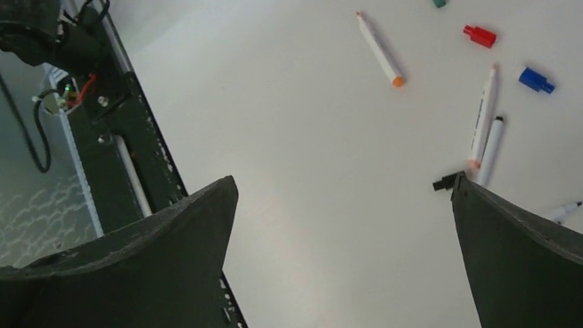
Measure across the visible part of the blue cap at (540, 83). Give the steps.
True size ≈ 3.3 cm
Edge pixels: (522, 73), (552, 91)
Size in the image = √((552 − 522)² + (91 − 73)²) = 35 px
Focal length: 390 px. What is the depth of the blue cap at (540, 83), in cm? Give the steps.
Depth = focal length × true size / size in the image = 390 × 3.3 / 35 = 36.8 cm
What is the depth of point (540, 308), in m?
0.083
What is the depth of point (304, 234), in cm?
40.9
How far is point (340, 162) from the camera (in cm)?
41.9
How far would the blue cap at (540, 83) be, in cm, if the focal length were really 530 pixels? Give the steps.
Depth = focal length × true size / size in the image = 530 × 3.3 / 35 = 50.0 cm
